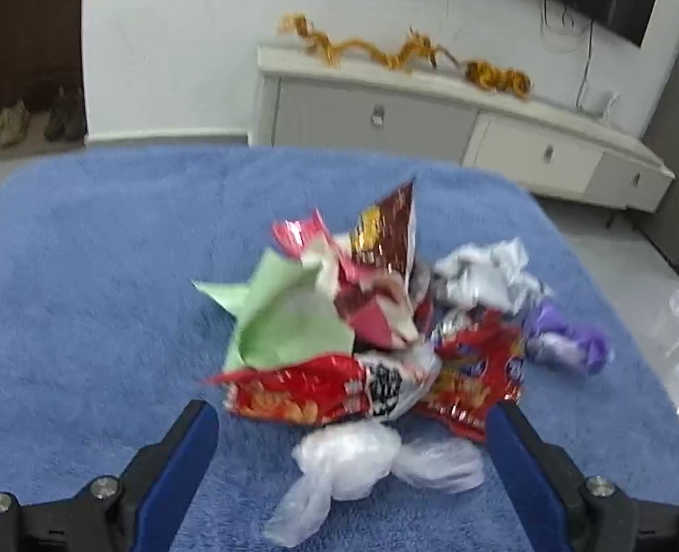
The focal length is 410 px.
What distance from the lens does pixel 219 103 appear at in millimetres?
1212

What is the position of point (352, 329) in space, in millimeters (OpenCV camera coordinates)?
(6, 25, 189)

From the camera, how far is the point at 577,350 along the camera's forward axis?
22.4 cm

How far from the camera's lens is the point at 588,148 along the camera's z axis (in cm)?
122.3

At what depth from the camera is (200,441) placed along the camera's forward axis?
95 mm

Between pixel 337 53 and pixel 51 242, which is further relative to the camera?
pixel 337 53

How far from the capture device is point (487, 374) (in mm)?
205

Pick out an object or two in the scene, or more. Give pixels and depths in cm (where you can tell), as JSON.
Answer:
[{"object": "crumpled silver wrapper", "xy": [484, 272], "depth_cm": 24.1}, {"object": "green paper", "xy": [283, 311], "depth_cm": 18.5}, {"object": "clear plastic bag", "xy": [358, 466]}, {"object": "purple wrapper", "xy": [566, 344], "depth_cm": 22.7}, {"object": "low grey TV cabinet", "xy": [457, 126], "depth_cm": 110.2}]

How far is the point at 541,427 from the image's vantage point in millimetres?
206

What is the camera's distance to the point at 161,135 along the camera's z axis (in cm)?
123.1

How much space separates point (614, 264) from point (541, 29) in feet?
3.12

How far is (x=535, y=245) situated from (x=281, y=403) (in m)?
0.29

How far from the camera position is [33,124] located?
4.541ft

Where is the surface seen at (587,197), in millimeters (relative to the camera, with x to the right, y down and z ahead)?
(995, -327, 1390)

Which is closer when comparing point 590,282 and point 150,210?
point 150,210

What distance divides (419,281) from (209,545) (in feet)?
0.61

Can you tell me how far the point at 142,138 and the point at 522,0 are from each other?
1414mm

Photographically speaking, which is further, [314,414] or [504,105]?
[504,105]
